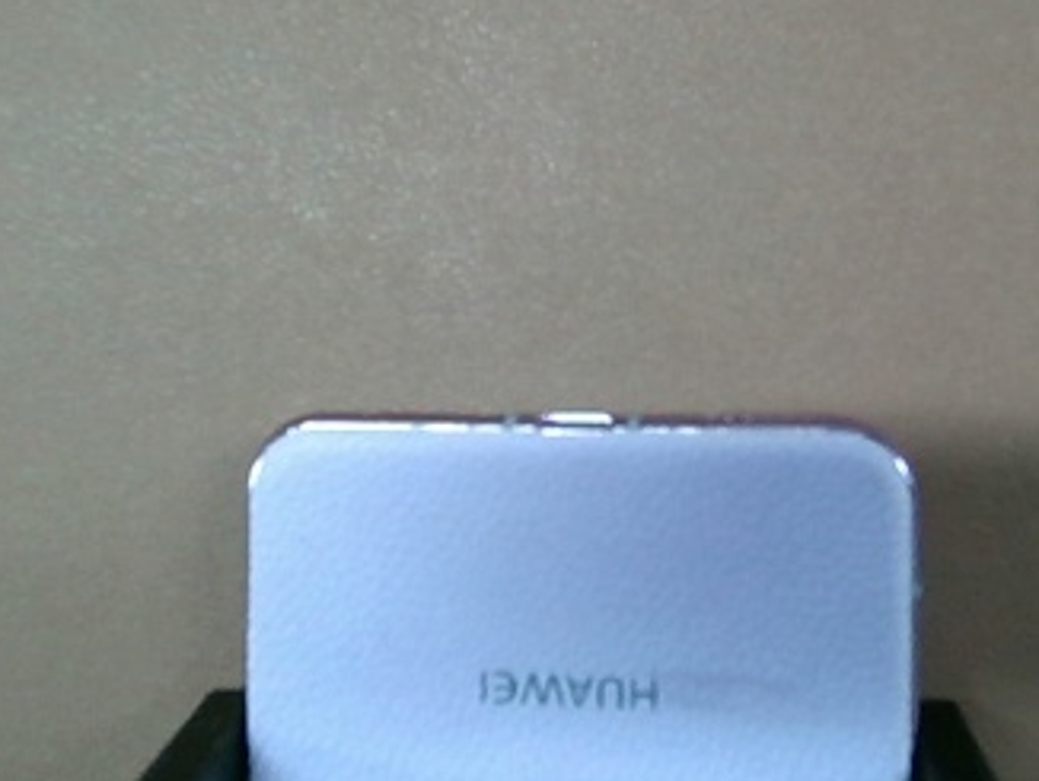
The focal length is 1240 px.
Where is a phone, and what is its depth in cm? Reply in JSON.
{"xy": [581, 664], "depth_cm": 13.2}
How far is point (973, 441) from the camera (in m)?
0.151
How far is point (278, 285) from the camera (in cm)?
15.5
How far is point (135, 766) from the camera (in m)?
0.153
